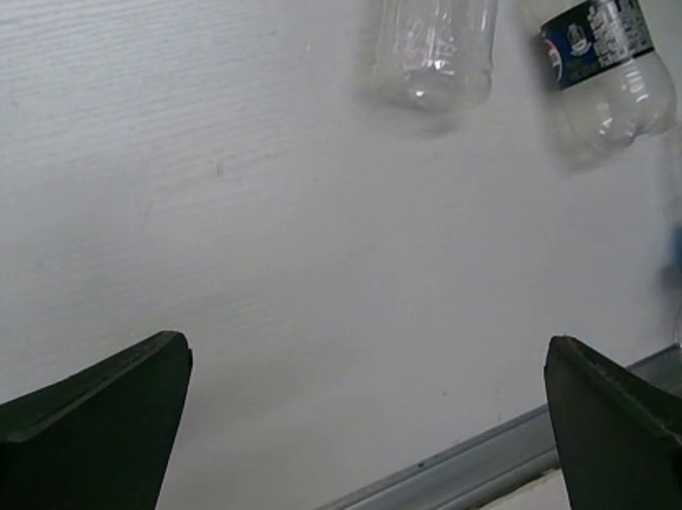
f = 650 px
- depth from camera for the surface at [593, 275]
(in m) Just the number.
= 0.433
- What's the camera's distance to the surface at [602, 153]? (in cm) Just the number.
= 43.0
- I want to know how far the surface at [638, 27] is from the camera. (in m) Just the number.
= 0.360
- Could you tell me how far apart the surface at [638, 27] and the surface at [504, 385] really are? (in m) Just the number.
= 0.231
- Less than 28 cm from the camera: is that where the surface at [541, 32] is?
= No.
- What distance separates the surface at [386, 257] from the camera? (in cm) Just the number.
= 37.8
